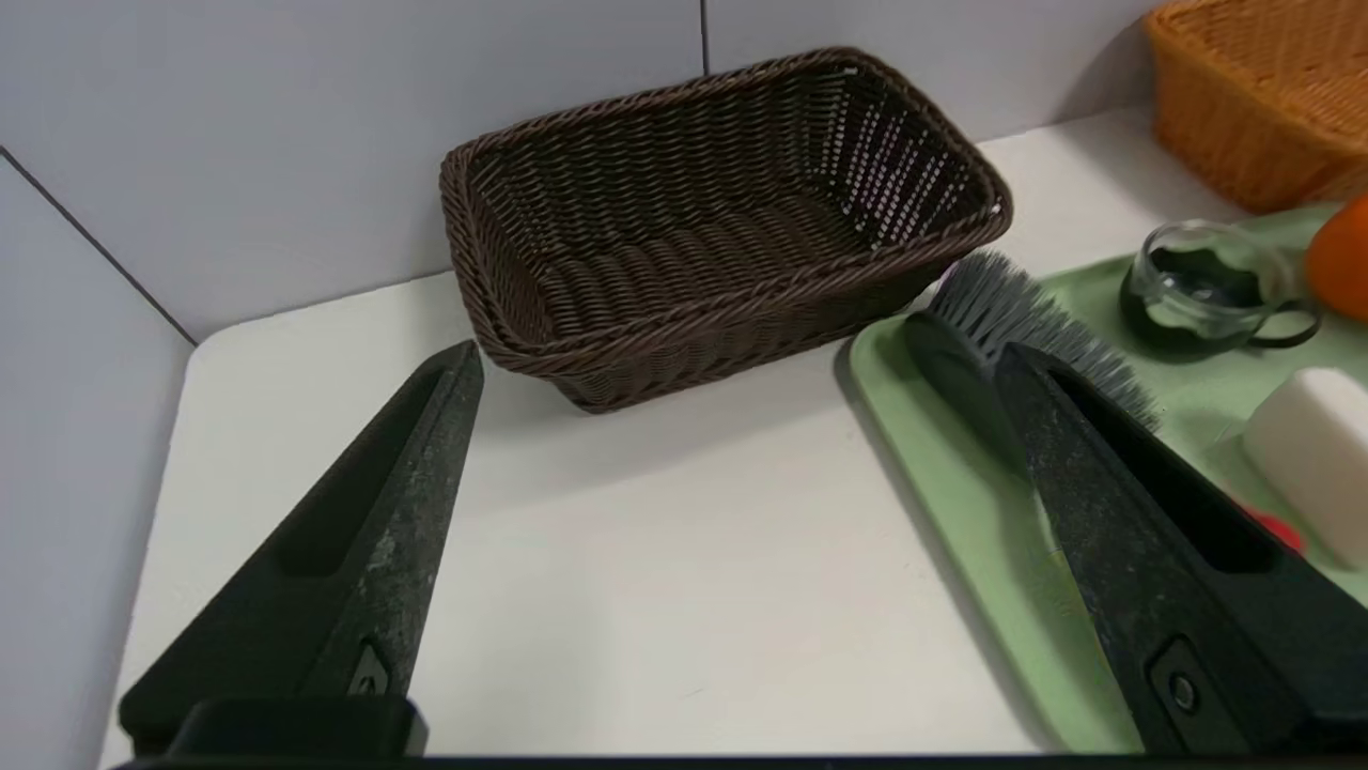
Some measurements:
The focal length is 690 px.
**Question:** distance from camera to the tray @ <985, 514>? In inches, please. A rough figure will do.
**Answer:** 14 inches or so.

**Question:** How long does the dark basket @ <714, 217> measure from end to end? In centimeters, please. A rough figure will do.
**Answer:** Approximately 30 centimeters.

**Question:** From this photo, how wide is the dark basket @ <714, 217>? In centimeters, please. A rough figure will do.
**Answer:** Around 19 centimeters, I'd say.

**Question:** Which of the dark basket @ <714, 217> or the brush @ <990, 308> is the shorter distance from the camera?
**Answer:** The brush.

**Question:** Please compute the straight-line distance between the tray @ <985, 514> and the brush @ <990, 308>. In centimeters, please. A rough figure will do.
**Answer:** Just about 11 centimeters.

